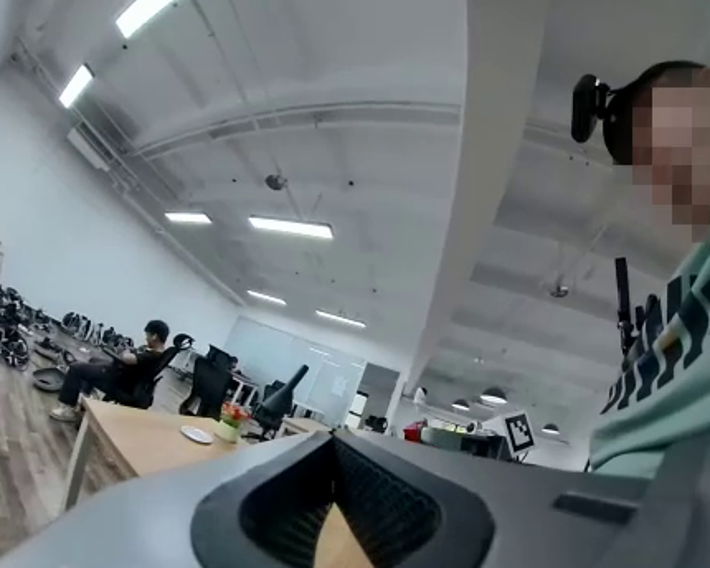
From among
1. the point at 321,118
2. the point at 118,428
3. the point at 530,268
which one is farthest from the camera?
the point at 530,268

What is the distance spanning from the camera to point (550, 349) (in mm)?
4381

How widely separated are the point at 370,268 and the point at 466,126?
13.793 ft

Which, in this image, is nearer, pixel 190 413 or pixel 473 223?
pixel 473 223

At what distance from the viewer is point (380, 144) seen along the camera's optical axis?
8.312 ft

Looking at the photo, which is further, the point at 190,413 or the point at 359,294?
the point at 359,294

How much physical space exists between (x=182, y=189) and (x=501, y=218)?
5534mm

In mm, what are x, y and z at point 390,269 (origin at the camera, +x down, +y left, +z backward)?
(-271, -681, -4782)

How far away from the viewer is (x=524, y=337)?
4.514 metres

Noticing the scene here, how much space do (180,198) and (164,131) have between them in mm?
1938

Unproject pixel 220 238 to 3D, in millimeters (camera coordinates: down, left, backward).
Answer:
(-1201, 3359, -5724)

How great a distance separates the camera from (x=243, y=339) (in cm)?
619.8

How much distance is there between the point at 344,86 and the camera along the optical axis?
1917 millimetres

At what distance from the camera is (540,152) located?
1.941 meters

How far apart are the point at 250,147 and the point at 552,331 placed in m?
6.023

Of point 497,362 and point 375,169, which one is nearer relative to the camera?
point 375,169

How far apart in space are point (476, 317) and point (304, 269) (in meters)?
3.990

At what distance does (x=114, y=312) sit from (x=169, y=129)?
3824mm

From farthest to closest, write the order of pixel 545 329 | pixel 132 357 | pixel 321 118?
pixel 545 329, pixel 321 118, pixel 132 357

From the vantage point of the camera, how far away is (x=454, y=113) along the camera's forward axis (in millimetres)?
1789

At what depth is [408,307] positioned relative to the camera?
19.303 feet

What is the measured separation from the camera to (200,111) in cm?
245.5

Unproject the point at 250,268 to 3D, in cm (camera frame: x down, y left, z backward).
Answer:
(-48.7, 301.0, -680.6)
